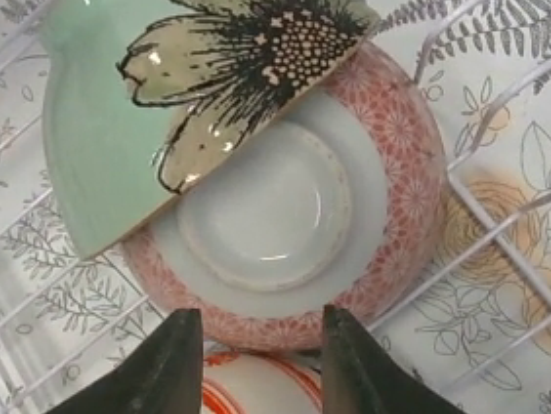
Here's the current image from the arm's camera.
Give the pixel coordinates of a pinkish-red patterned bowl. (286, 229)
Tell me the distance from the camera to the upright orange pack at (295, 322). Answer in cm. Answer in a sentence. I can't find the upright orange pack in this picture.
